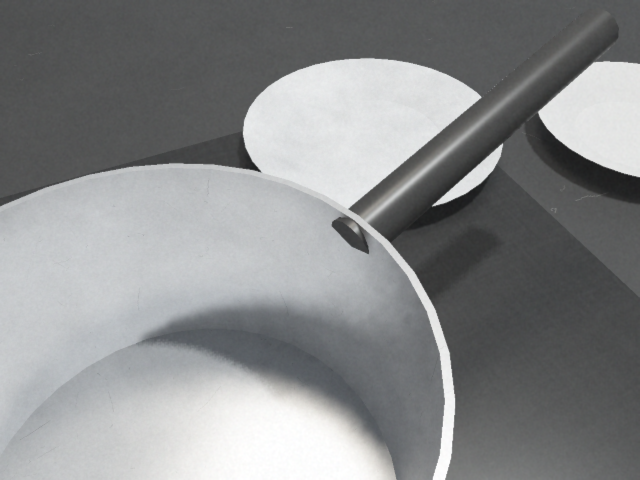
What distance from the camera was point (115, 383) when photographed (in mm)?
315

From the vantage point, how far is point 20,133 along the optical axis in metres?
0.472

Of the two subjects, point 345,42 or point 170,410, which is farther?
point 345,42

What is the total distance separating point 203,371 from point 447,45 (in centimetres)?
39.0

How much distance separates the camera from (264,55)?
552mm

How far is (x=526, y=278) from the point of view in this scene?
0.368 m

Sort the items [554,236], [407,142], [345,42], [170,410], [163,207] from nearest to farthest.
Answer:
[163,207]
[170,410]
[554,236]
[407,142]
[345,42]

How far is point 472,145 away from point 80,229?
6.80 inches

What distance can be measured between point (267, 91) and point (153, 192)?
0.233 metres

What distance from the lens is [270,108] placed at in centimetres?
46.8

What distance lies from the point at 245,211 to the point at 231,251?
0.029m

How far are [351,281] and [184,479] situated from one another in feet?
0.393

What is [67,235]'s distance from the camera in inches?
10.55

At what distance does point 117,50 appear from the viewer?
0.559m

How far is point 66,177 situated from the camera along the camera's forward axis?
43.6 cm

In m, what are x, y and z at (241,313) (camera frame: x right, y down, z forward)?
(-0.042, 0.039, 0.327)

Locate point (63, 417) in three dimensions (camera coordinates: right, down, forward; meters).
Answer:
(-0.126, 0.087, 0.302)

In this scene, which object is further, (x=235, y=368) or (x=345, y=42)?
(x=345, y=42)

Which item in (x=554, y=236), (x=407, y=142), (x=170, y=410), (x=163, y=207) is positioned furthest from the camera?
(x=407, y=142)

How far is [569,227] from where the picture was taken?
0.400 m

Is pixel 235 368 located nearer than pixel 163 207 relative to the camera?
No

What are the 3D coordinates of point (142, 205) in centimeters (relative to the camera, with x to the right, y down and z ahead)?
(-7.9, -1.5, 27.3)

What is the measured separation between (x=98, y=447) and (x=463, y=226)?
0.249 m
